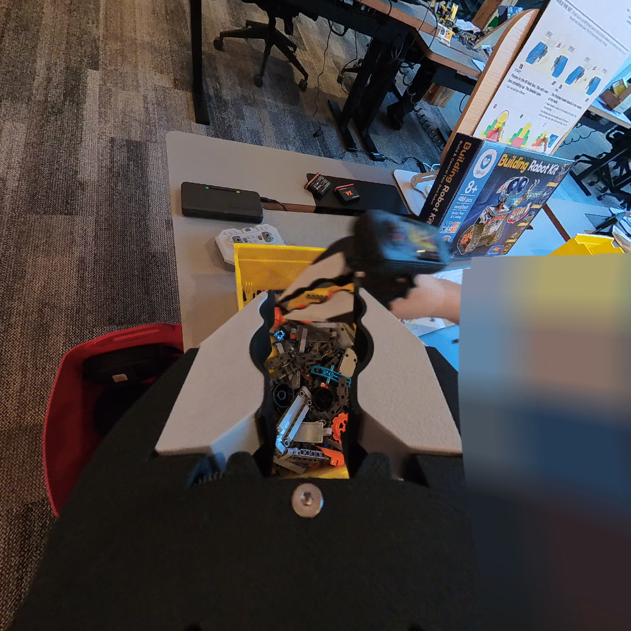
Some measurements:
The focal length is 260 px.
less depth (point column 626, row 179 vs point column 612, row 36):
Point column 612, row 36.
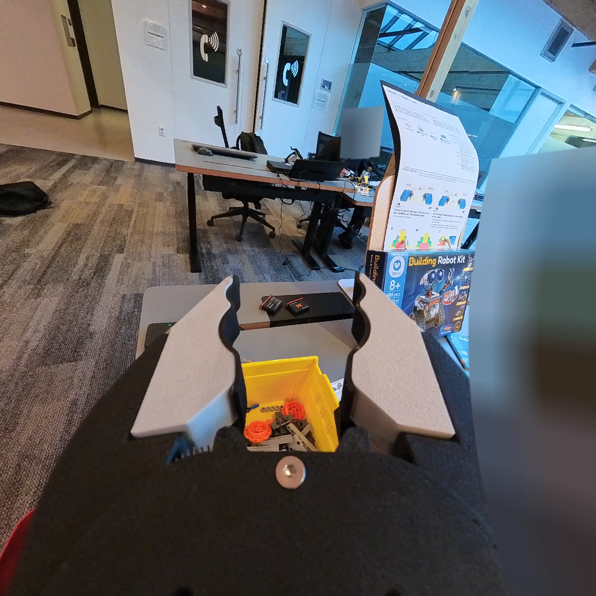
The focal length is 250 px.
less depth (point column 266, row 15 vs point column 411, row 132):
Point column 411, row 132.
